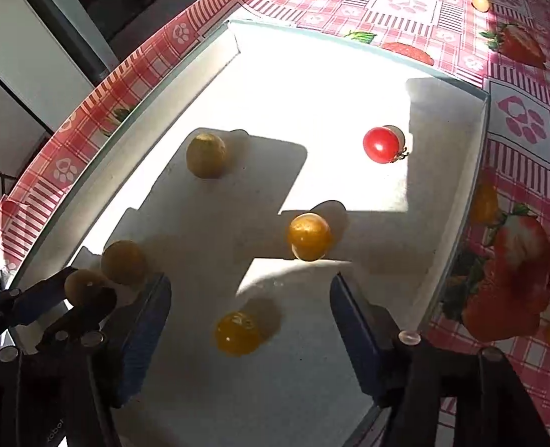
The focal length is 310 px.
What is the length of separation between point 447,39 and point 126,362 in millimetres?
313

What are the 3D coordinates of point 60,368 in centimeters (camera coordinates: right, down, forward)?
(-5.1, 3.7, 5.6)

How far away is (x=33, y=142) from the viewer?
101.3cm

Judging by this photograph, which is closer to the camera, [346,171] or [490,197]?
[490,197]

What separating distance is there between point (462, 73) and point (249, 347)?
0.812ft

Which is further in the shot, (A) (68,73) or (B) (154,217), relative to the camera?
(A) (68,73)

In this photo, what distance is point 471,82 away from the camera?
0.619 feet

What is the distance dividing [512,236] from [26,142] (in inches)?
59.56

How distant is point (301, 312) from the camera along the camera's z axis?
14.8 cm

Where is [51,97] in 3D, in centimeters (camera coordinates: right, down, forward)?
(-92.9, -51.5, 95.9)

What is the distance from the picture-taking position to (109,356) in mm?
66

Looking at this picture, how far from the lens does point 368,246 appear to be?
15.5 centimetres

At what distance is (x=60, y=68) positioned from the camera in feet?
2.98

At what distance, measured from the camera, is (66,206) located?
16.6 centimetres

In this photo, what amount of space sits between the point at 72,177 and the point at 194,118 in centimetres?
10.4

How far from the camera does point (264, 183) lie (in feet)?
0.59

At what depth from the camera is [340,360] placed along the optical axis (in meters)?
0.14

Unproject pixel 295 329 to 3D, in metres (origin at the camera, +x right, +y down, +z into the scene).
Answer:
(0.011, 0.052, 0.145)

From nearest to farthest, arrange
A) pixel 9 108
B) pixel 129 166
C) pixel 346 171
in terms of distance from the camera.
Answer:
1. pixel 346 171
2. pixel 129 166
3. pixel 9 108

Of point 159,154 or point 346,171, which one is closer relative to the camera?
point 346,171

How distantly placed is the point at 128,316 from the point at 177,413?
0.09m

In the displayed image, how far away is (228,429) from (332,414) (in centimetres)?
5.2

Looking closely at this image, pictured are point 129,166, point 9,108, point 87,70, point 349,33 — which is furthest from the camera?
point 87,70
